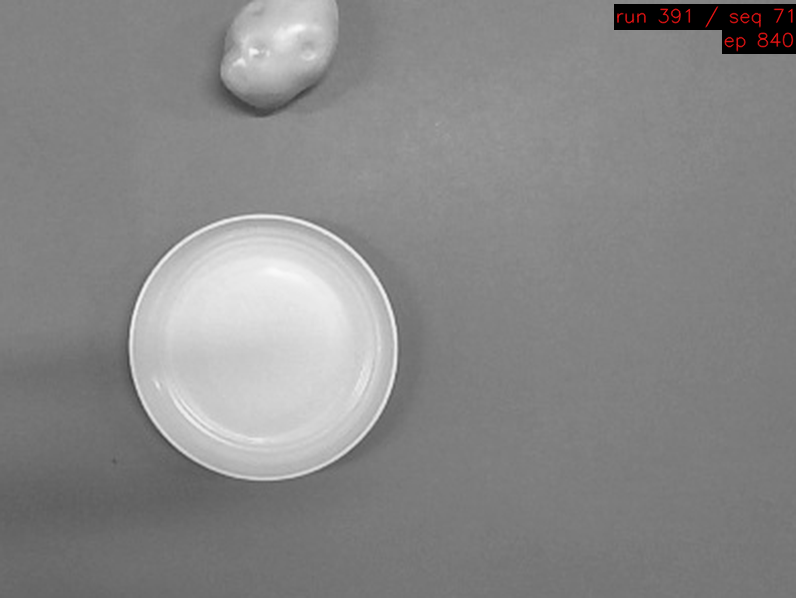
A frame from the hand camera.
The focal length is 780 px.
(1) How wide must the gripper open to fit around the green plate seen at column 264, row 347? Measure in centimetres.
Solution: 20.0cm
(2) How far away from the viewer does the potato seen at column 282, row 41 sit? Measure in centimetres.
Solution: 50.5cm
